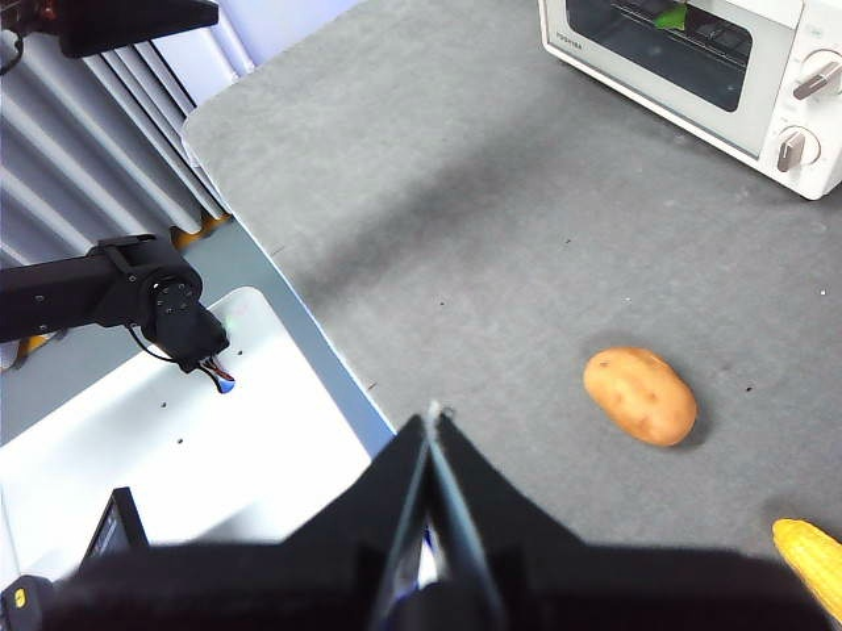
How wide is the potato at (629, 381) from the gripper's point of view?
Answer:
6.0 cm
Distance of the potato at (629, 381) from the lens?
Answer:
46.0 cm
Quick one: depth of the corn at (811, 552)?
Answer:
39.6 cm
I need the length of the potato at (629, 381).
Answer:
8.9 cm
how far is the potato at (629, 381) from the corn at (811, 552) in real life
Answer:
16.0 cm
